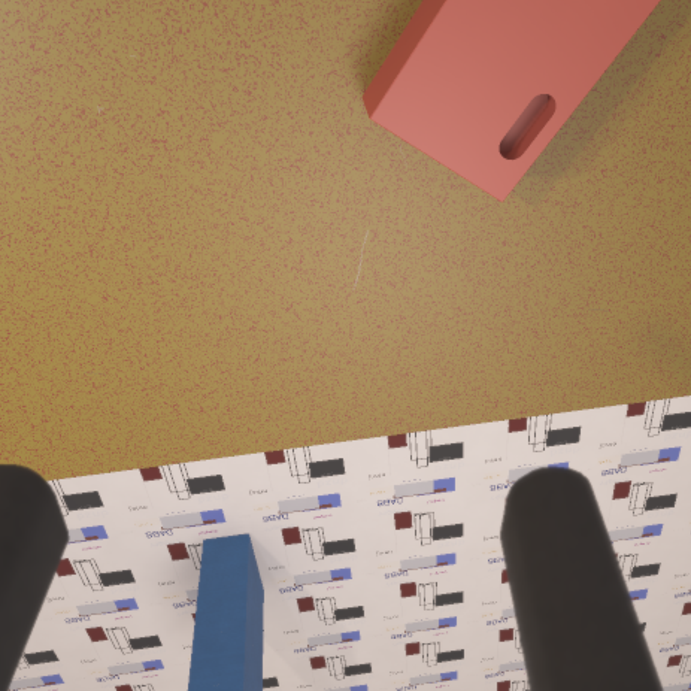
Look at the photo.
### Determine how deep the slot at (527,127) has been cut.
about 1.2 centimetres

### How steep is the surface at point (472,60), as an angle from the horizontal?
about 0°

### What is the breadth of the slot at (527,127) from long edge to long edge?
about 1.4 centimetres

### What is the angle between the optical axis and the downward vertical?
about 35°

